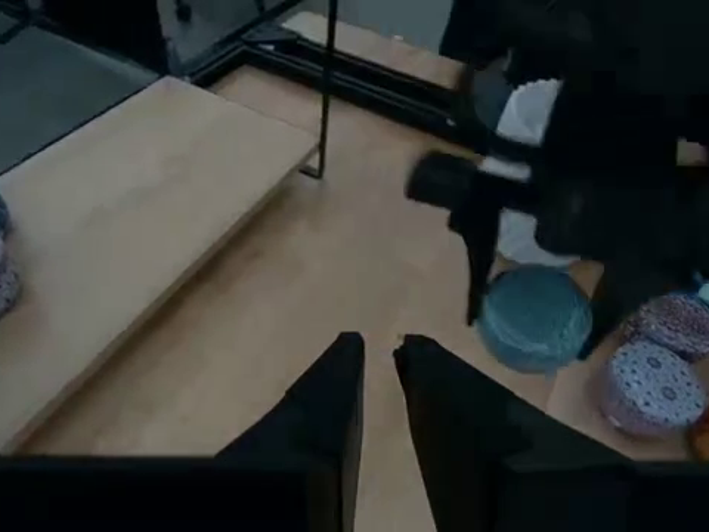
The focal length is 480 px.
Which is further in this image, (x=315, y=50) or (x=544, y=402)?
(x=315, y=50)

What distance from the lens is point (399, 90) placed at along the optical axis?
592 mm

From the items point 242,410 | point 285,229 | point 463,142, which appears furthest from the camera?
point 463,142

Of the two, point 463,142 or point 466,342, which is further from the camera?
point 463,142

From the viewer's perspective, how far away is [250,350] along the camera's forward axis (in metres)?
0.36

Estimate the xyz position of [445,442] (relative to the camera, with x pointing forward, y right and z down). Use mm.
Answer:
(78, 15, 29)

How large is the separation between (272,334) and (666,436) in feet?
0.99

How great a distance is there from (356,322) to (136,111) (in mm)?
306

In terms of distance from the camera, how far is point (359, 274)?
0.42m

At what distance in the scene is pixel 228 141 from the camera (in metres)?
0.45

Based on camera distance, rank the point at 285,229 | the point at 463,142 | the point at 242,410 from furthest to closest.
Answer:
1. the point at 463,142
2. the point at 285,229
3. the point at 242,410

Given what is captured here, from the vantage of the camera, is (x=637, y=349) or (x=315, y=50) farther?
(x=315, y=50)

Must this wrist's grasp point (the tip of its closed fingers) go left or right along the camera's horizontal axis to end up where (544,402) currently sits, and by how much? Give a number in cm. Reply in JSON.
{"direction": "right", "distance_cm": 13.6}

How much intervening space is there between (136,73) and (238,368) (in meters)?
2.05

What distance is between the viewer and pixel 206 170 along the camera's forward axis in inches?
16.70

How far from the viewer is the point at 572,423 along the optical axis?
35.3cm

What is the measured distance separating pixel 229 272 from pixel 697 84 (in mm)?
338

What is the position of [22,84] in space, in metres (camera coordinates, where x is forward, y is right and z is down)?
(1.867, -1.341, -0.732)

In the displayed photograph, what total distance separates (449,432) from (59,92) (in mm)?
2267

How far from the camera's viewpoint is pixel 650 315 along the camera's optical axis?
1.248 ft

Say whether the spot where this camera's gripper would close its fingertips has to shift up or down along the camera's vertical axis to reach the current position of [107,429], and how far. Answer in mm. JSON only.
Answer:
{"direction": "down", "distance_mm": 91}

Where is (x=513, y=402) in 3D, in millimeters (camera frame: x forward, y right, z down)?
(72, 24, 20)

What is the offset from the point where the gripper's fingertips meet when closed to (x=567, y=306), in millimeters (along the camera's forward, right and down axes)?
(158, 112, 2)

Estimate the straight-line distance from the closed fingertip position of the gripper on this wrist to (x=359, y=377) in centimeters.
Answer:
2.8

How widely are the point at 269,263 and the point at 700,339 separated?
1.140ft

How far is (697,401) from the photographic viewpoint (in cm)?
33.3

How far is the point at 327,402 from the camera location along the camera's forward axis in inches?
2.75
